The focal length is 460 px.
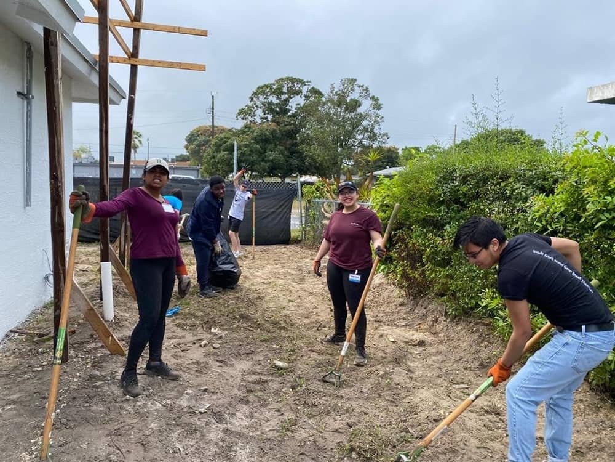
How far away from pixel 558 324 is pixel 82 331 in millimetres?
4503

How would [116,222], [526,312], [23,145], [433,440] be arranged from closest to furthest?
1. [526,312]
2. [433,440]
3. [23,145]
4. [116,222]

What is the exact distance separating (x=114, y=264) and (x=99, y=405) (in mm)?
2837

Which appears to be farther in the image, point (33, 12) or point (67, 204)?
point (67, 204)

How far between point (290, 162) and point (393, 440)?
84.8 feet

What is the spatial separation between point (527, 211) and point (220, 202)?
424 centimetres

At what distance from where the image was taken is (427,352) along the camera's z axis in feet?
16.4

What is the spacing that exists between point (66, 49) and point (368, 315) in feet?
16.3

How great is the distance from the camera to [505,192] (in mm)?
4645

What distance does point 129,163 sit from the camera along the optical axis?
6105 mm

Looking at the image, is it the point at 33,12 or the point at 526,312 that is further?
the point at 33,12

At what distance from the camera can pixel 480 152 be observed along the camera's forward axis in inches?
213

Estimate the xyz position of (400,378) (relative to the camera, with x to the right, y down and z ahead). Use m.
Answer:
(0.88, 1.39, 4.30)

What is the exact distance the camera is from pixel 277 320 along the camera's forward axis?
5.98 meters

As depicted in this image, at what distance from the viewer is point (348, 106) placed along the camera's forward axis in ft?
82.0

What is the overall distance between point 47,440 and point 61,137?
237 cm

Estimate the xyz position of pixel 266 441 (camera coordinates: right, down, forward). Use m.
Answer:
(-0.28, 1.45, 3.15)

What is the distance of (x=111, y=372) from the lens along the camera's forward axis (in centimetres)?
397

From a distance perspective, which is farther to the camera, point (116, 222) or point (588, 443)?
point (116, 222)

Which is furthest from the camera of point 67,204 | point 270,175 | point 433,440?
point 270,175

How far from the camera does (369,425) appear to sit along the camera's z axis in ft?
11.2

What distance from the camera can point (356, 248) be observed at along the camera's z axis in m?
4.59

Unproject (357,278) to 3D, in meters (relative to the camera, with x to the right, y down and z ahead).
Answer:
(0.50, 0.47, 4.54)
